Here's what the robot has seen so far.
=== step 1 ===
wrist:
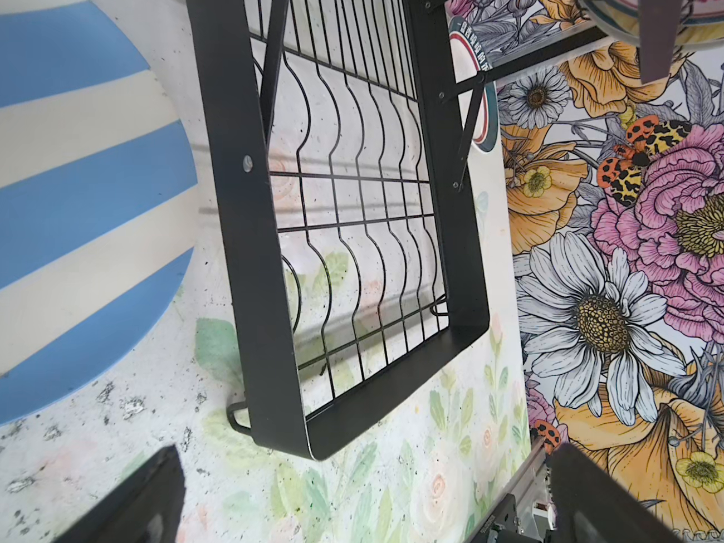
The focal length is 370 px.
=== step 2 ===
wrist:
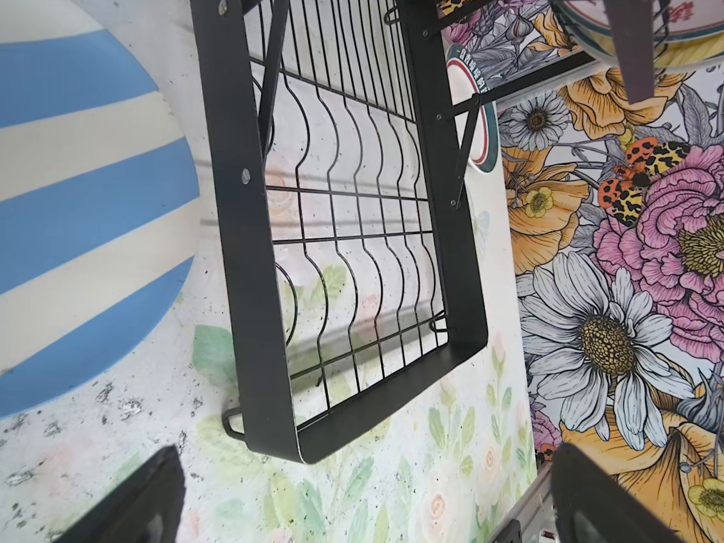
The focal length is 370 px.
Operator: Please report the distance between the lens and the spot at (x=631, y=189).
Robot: 26.6 inches
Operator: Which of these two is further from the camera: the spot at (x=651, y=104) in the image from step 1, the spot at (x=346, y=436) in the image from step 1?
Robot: the spot at (x=651, y=104) in the image from step 1
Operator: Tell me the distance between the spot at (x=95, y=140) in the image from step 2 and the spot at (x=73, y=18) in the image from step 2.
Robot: 2.4 inches
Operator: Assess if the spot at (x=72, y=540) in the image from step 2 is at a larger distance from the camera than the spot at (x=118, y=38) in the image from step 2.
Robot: no
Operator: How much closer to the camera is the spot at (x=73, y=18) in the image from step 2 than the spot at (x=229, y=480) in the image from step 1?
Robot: 1.7 inches
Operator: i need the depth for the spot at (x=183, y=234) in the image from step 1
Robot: 8.7 inches
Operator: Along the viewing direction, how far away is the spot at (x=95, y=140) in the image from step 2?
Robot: 8.1 inches
